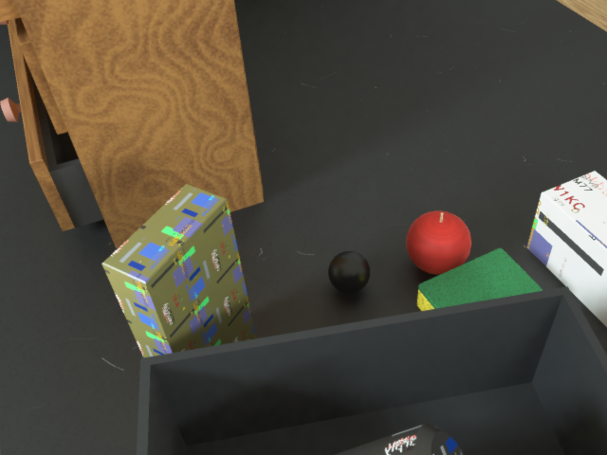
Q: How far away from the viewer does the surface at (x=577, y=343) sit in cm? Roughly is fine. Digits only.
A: 42
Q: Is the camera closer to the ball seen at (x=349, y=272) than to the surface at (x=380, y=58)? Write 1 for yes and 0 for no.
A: 1
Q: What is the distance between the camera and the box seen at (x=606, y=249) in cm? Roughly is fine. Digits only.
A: 52
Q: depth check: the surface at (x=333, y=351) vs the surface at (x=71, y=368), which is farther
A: surface at (x=71, y=368)
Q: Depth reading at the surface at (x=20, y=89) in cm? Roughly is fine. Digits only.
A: 69
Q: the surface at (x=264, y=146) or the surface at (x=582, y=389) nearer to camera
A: surface at (x=582, y=389)
